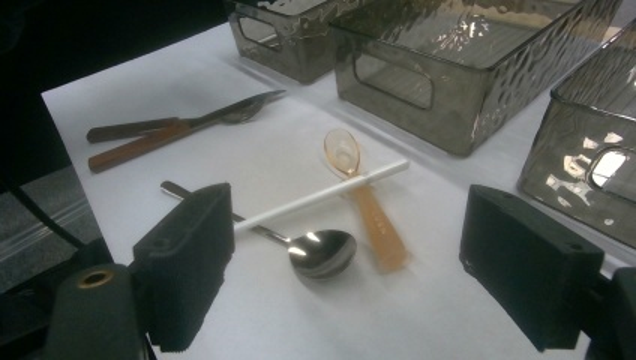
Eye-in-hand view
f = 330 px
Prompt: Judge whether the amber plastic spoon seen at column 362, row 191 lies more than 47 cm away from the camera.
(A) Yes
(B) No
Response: (B) No

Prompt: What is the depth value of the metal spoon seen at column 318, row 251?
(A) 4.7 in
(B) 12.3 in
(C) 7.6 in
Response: (C) 7.6 in

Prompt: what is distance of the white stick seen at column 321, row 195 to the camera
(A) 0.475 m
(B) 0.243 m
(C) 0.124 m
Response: (B) 0.243 m

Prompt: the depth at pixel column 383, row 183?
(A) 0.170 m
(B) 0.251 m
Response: (B) 0.251 m

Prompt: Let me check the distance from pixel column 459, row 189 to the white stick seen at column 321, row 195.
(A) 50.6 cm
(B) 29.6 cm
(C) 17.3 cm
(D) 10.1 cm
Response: (D) 10.1 cm

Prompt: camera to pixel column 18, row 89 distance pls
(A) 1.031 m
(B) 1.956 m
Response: (A) 1.031 m

